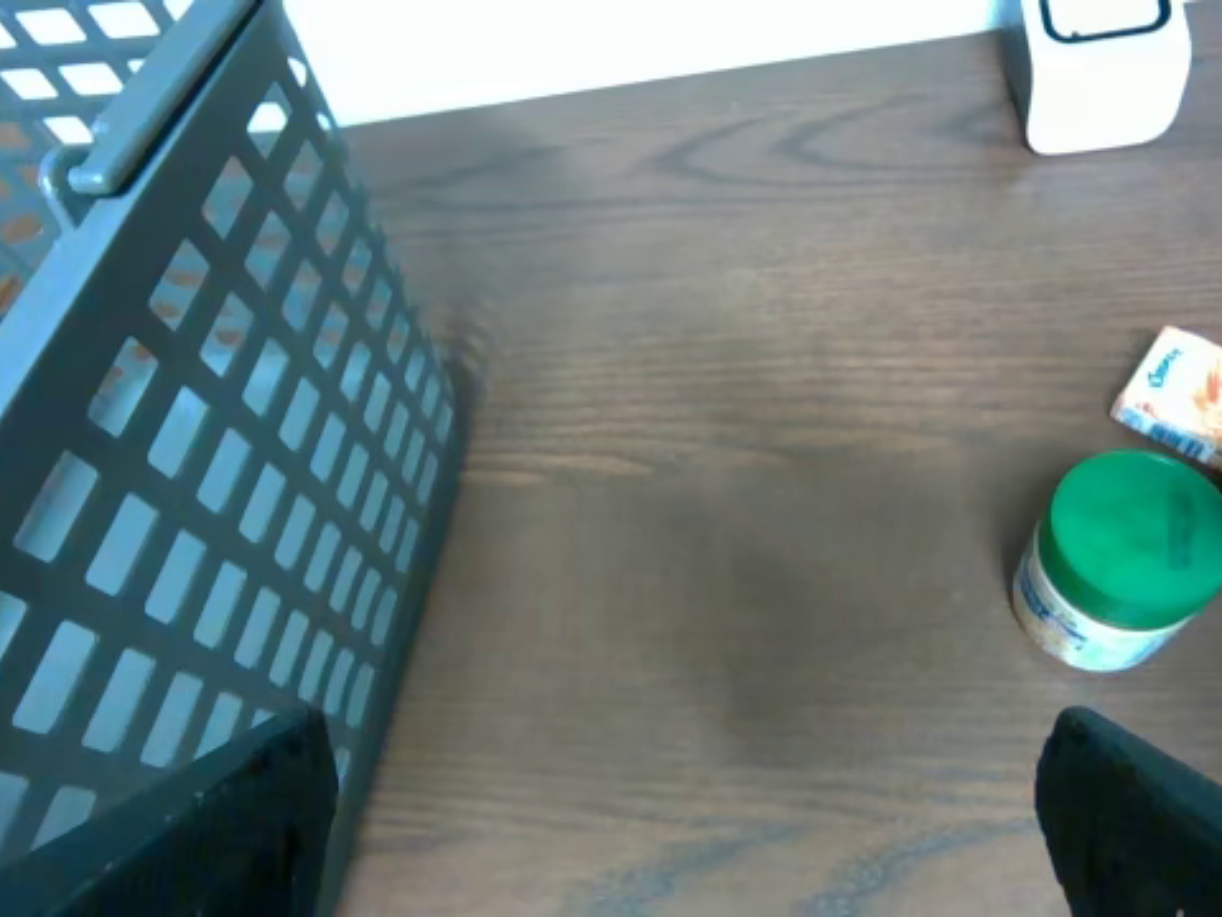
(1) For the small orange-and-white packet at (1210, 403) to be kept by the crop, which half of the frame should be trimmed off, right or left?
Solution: left
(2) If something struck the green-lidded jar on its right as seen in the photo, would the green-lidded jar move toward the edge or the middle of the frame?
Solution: the middle
